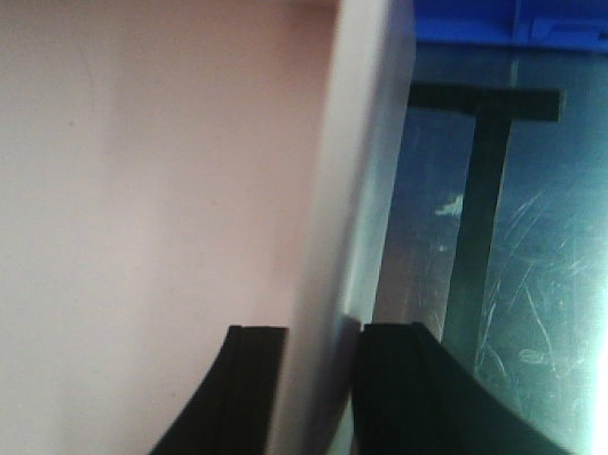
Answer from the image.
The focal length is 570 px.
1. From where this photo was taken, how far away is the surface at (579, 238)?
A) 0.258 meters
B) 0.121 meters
A)
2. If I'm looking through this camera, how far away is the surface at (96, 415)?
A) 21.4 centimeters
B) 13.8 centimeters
A)
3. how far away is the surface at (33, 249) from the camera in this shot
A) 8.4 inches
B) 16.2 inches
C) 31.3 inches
A)
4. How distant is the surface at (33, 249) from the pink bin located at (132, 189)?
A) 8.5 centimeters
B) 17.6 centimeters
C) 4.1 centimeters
C)
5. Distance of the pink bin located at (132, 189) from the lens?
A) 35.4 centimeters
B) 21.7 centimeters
B)
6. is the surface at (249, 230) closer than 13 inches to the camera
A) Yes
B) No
A)
